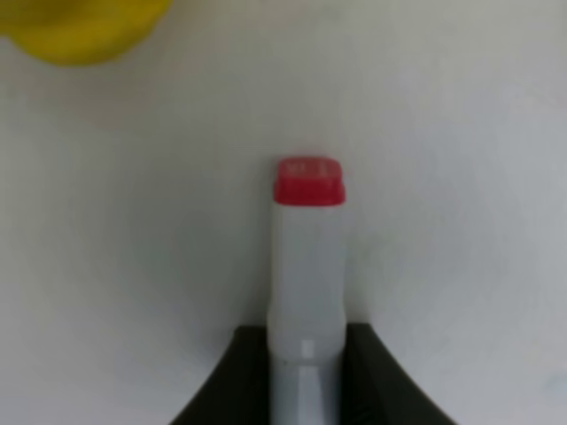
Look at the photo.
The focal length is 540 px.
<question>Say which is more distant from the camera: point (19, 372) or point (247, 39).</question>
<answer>Point (19, 372).</answer>
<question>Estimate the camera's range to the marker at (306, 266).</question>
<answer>10.5 cm.</answer>
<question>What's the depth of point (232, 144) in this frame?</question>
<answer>10.6 cm.</answer>
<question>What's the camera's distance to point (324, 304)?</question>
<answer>10.6 cm.</answer>
